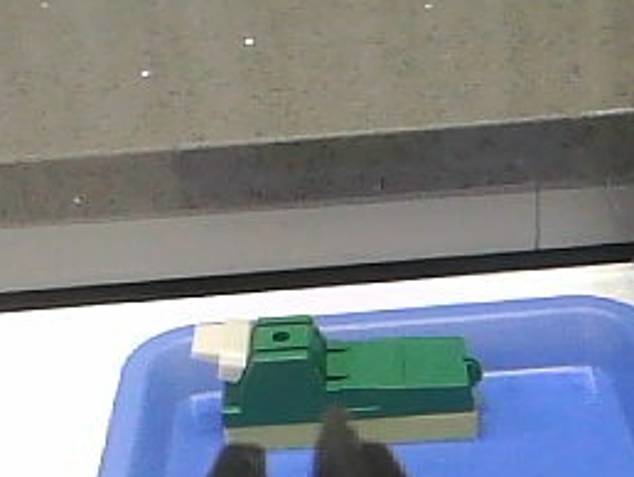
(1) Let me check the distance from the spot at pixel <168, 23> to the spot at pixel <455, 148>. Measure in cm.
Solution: about 25.9 cm
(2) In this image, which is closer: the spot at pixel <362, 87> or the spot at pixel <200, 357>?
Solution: the spot at pixel <200, 357>
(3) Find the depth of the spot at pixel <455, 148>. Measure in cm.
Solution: about 63.8 cm
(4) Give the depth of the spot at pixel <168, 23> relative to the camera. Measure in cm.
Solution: about 80.6 cm
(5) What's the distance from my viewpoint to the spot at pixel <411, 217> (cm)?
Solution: about 66.4 cm
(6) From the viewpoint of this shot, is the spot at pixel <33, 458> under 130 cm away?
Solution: yes
